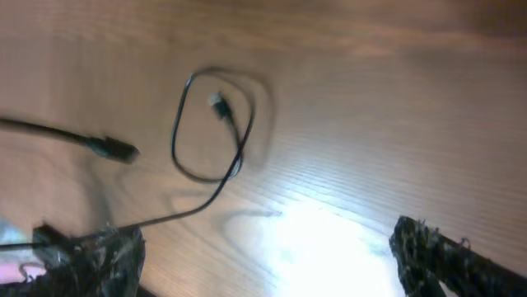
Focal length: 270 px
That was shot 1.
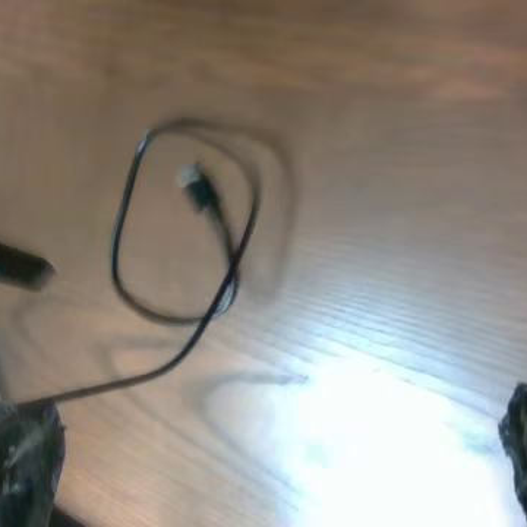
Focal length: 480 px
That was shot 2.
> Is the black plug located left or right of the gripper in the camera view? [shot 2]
Left.
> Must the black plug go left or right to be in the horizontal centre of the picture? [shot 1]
Right.
